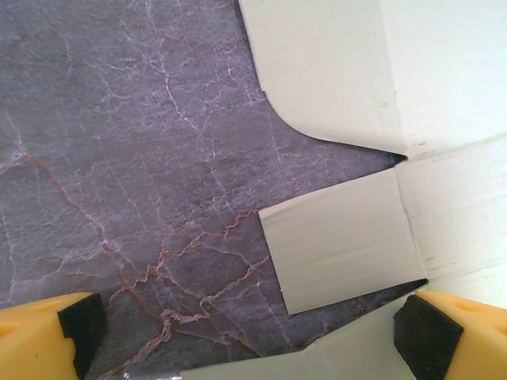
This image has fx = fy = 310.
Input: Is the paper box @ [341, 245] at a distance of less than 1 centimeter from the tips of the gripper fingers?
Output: no
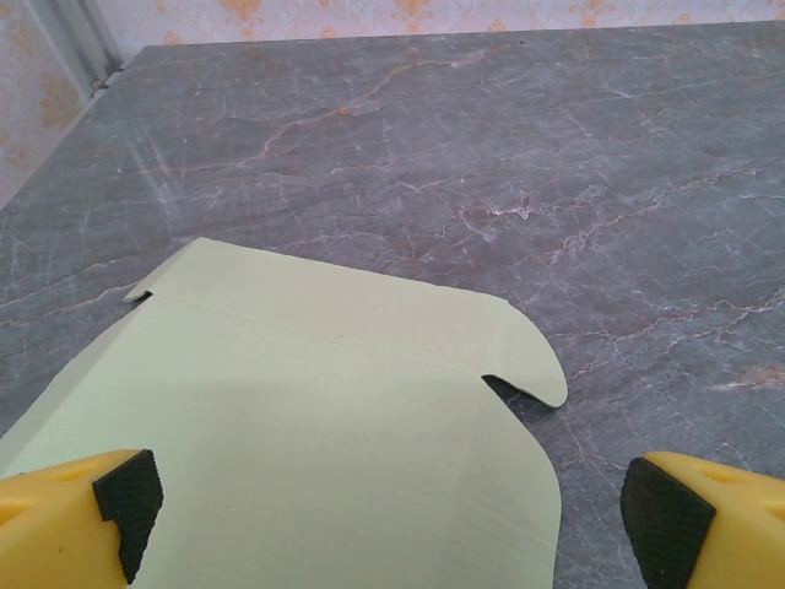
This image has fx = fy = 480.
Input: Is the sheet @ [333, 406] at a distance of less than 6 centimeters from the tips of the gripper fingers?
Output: no
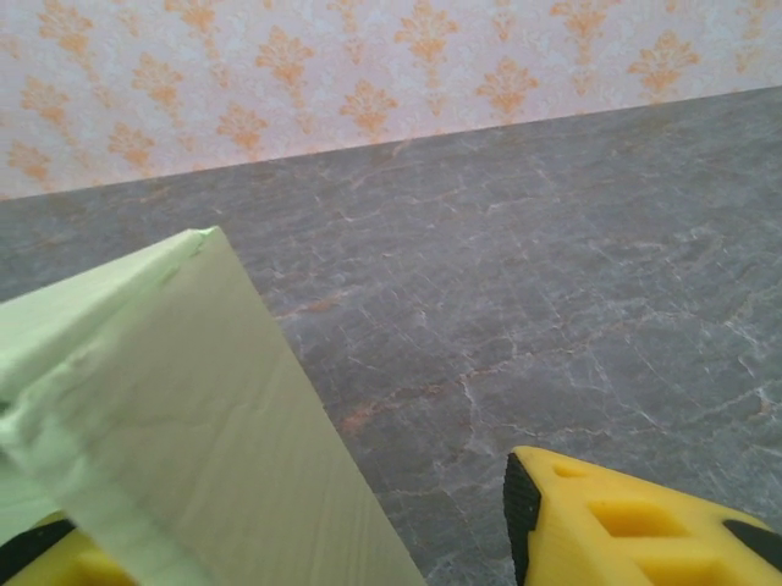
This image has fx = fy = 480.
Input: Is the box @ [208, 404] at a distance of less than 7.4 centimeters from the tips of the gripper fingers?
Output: yes
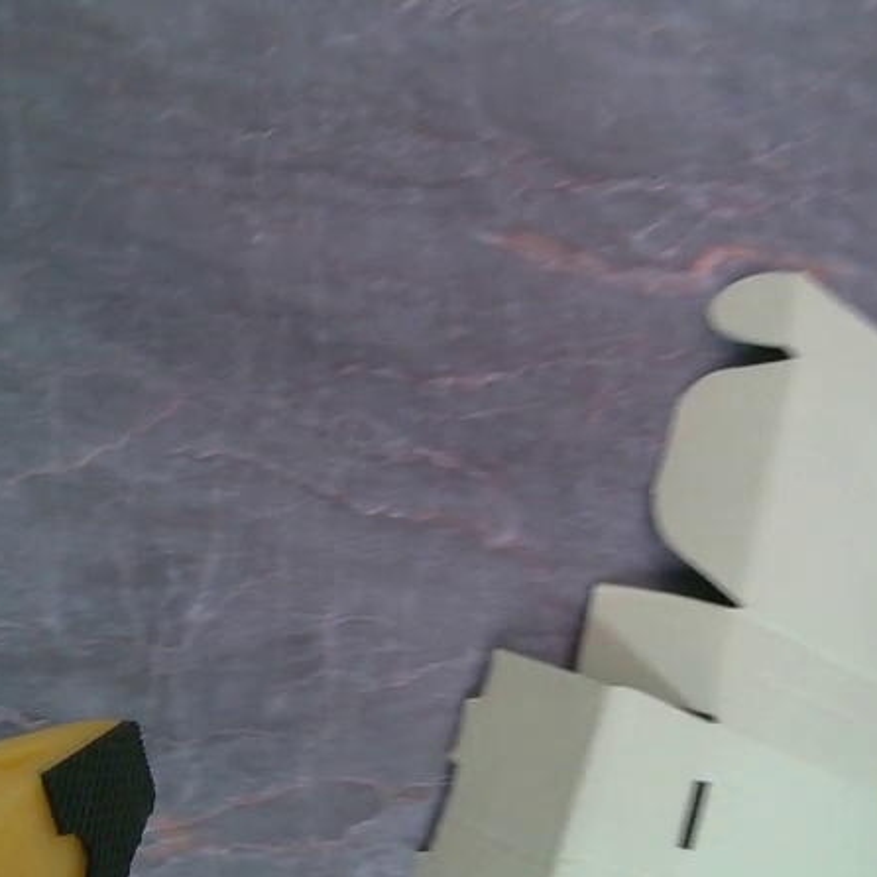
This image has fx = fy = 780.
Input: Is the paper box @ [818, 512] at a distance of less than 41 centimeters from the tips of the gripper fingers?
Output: yes
